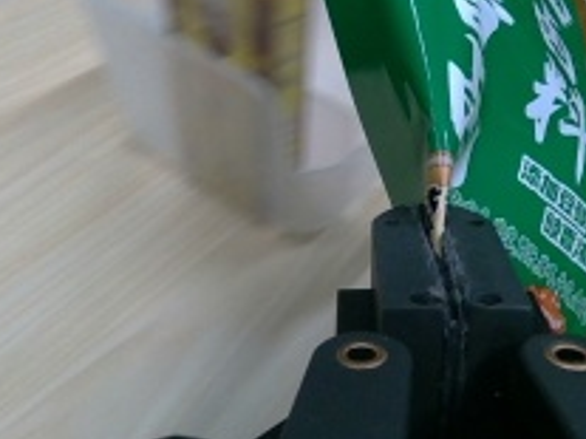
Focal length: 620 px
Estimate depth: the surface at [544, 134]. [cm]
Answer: Around 13.9 cm.
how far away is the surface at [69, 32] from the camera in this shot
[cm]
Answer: 40.7 cm.
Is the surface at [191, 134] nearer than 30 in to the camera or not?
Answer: yes
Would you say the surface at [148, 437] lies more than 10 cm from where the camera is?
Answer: yes
